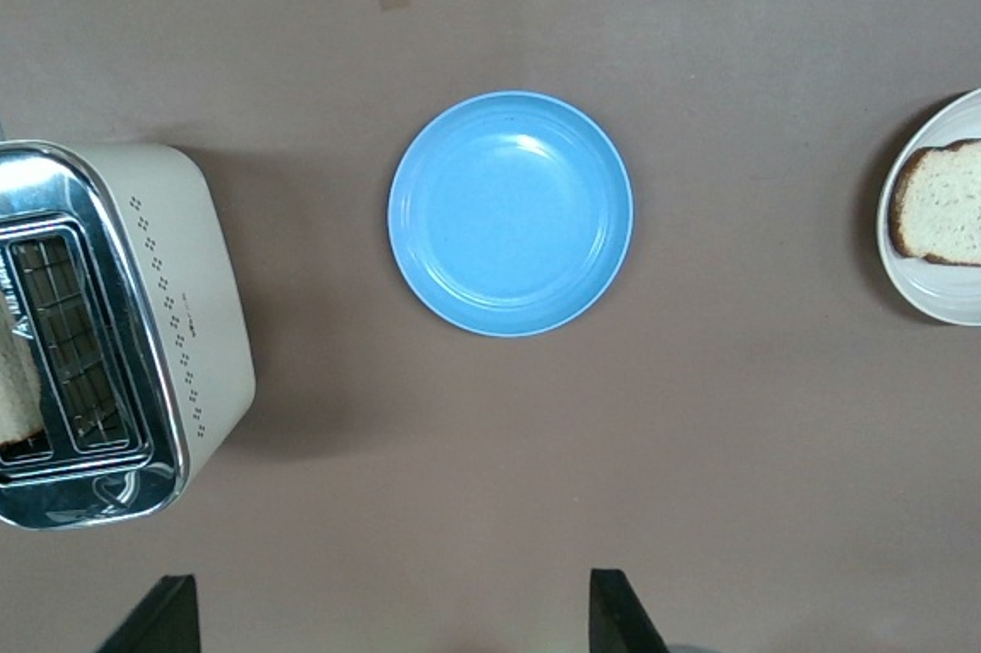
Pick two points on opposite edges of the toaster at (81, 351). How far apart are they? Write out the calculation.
Real size ≈ 24.6 cm
Edges: (20, 139), (129, 518)
Size in the image = √((129 - 20)² + (518 - 139)²) = 394 px
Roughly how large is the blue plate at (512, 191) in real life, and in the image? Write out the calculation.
Real size ≈ 19.8 cm
Edges: (510, 92), (510, 336)
Size in the image = 336 - 92 = 244 px
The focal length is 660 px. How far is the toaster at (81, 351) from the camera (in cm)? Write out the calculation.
Distance = focal length × real size / size in the image = 660 × 24.6 / 394 = 41.2 cm
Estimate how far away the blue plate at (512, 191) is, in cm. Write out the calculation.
Distance = focal length × real size / size in the image = 660 × 19.8 / 244 = 53.6 cm
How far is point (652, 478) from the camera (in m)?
0.623
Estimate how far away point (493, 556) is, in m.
0.650
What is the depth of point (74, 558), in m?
0.657
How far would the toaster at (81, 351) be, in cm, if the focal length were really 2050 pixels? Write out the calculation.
Distance = focal length × real size / size in the image = 2050 × 24.6 / 394 = 128.0 cm
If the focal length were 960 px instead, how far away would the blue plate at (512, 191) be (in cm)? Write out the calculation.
Distance = focal length × real size / size in the image = 960 × 19.8 / 244 = 77.9 cm
